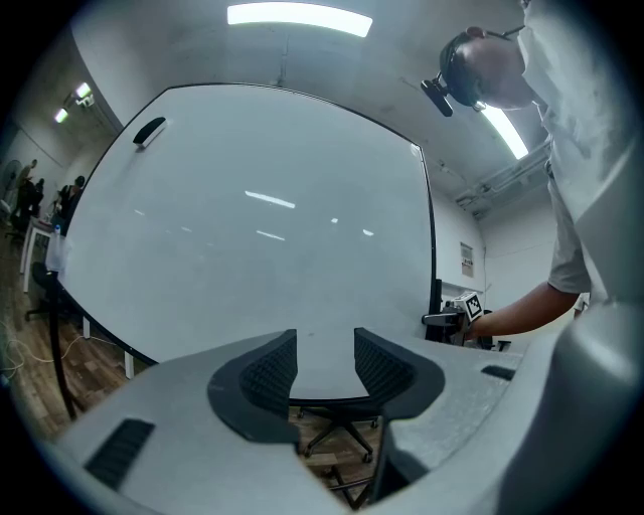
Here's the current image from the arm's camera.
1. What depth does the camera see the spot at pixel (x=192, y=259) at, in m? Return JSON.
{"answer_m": 0.251}
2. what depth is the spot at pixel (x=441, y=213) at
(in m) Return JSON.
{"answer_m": 2.205}
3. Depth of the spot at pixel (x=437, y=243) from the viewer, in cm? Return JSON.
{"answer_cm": 201.5}
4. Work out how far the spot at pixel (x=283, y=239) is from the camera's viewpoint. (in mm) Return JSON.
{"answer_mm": 304}
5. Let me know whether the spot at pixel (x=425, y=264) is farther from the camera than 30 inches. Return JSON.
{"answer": false}
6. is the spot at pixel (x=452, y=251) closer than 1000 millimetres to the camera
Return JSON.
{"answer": false}
